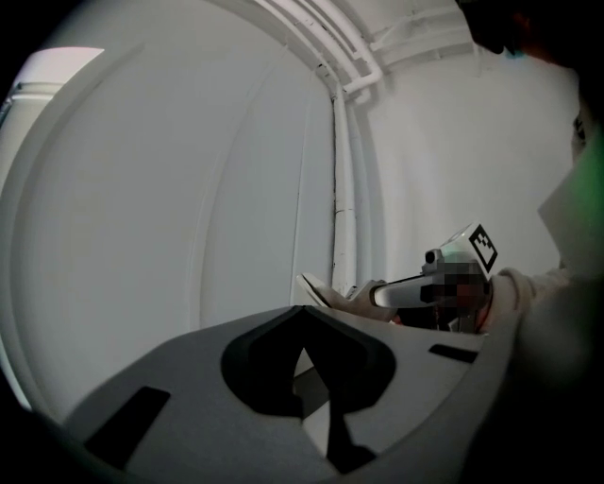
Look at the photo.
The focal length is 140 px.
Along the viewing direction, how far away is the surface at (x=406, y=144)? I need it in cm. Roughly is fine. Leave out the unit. 90
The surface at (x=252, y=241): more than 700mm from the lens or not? no
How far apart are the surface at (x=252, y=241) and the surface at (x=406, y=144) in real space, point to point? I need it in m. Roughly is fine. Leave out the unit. 1.39
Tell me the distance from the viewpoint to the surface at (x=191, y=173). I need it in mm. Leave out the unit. 260
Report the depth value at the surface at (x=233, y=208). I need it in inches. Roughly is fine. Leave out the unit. 13
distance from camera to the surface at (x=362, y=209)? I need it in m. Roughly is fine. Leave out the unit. 0.80
